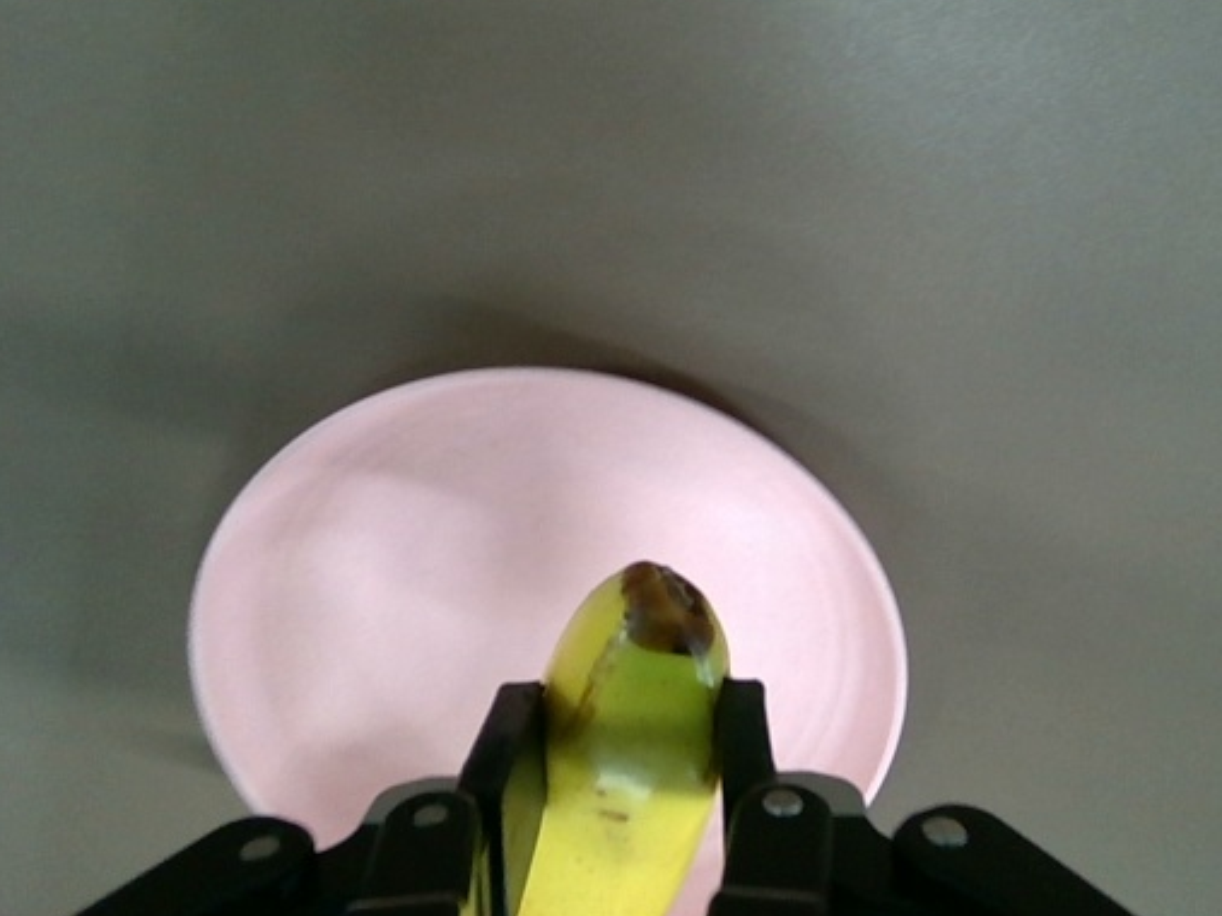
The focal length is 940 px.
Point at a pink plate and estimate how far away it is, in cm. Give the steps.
Location: (398, 570)
Edge pixels: (192, 626), (879, 565)
Size in pixels = sqrt((879 - 192)^2 + (626 - 565)^2) = 690 px
Actual size: about 18.7 cm
Depth = focal length * actual size / size in pixels = 940 * 18.7 / 690 = 25.5 cm
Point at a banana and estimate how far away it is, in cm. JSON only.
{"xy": [639, 664], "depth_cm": 14.3}
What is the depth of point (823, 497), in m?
0.238
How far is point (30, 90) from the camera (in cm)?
22.4
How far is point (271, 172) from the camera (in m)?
0.230
